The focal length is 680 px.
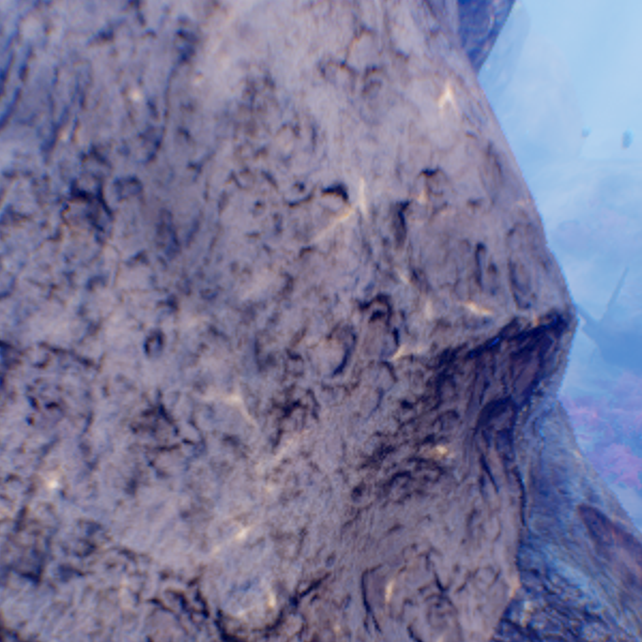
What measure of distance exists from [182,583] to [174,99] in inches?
93.2

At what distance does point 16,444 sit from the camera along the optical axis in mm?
3466

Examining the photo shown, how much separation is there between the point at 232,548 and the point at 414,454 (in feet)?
3.78

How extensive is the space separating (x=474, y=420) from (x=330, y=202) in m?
1.55

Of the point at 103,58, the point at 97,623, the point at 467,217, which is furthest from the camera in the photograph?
the point at 467,217

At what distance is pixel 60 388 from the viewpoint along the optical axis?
3.52 metres

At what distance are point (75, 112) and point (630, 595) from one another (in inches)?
171

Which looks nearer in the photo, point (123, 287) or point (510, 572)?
point (123, 287)

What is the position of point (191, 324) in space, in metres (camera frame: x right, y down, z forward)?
(-0.65, 0.05, 3.56)

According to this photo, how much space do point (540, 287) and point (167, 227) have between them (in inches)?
87.8

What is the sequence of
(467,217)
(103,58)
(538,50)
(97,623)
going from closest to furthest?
(97,623) < (103,58) < (467,217) < (538,50)

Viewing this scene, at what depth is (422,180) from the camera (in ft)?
12.8

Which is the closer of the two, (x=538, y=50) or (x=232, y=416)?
(x=232, y=416)

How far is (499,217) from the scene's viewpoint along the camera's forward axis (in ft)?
13.9

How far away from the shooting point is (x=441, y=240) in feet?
12.8

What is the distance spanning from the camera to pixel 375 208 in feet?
12.2

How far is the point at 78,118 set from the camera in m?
3.68

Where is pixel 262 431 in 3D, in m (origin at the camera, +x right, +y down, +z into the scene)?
(-0.30, 0.59, 3.54)

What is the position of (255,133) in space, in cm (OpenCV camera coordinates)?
(-31, -87, 364)

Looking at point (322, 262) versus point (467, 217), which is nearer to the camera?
point (322, 262)

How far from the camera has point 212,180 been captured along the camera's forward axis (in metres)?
3.61

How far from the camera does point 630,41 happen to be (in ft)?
181

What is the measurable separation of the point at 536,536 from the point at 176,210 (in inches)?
122
